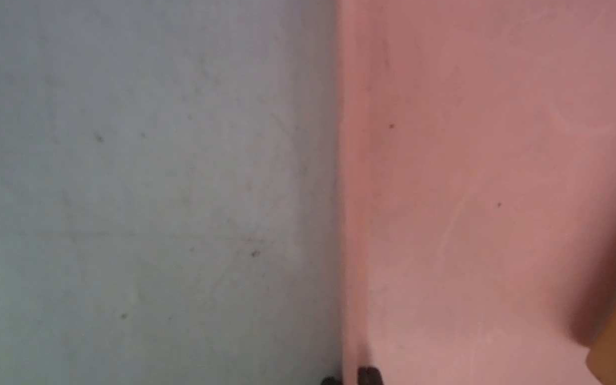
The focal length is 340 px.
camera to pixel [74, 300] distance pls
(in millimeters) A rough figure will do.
73 millimetres.
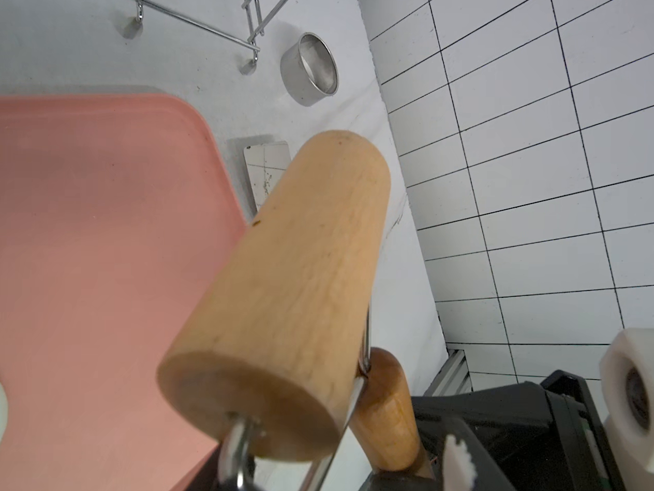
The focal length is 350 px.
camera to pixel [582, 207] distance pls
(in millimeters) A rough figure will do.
533 millimetres.
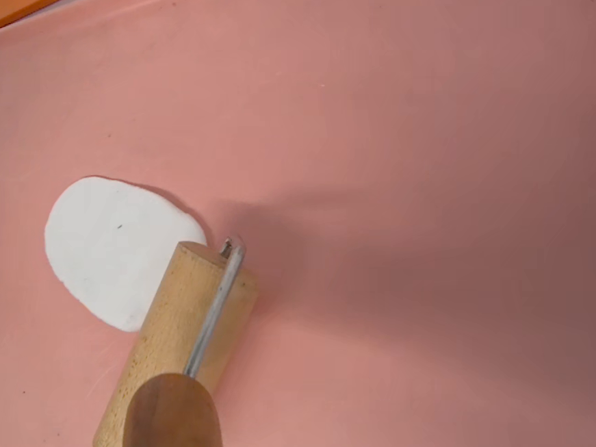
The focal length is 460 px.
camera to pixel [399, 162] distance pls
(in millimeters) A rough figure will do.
219 millimetres.
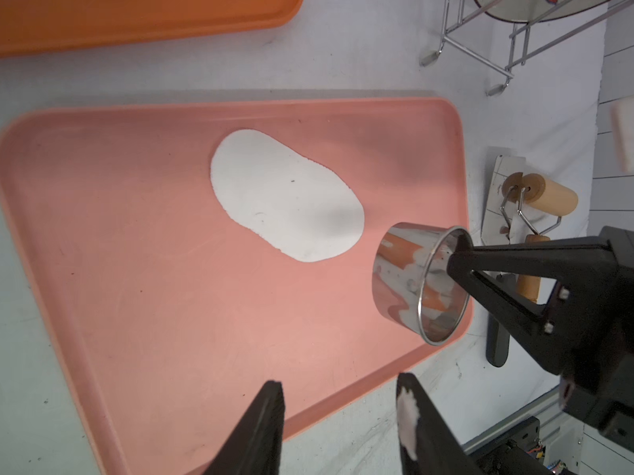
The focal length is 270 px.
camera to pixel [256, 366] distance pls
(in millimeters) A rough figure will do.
236 millimetres.
